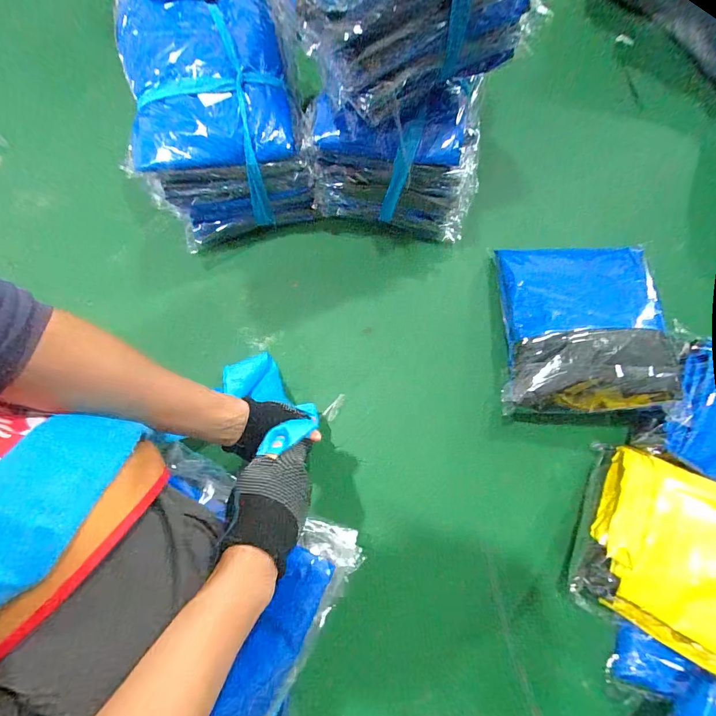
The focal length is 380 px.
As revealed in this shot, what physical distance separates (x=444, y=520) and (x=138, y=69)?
2.404 feet

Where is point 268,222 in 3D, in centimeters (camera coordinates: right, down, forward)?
(-14.6, -22.2, 62.5)

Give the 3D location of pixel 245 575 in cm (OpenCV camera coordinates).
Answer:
(-8.4, 16.3, 28.6)

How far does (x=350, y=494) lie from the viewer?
53.8 centimetres

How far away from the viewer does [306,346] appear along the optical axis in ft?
2.003

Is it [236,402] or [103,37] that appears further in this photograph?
[103,37]

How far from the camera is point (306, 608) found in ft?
1.114

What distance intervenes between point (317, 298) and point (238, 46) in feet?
1.158

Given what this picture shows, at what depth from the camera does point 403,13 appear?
37.8cm

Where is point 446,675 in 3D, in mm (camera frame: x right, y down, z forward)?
(113, 407, 487)

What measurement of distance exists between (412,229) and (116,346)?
0.466 meters

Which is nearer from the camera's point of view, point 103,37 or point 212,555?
point 212,555

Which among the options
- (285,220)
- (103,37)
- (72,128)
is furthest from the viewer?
(72,128)

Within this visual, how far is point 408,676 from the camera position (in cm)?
48.7

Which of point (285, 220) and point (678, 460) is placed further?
point (285, 220)

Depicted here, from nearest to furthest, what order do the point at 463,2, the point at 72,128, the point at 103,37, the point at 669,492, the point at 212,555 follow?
the point at 212,555 < the point at 463,2 < the point at 669,492 < the point at 103,37 < the point at 72,128

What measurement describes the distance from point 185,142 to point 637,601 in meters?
0.744

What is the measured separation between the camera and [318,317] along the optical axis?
0.629 metres

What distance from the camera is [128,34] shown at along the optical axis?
0.476 meters

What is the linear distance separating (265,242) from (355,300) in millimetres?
189

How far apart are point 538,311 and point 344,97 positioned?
37.2 cm

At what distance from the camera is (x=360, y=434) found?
1.883 ft

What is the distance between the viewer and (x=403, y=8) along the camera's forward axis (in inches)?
14.77
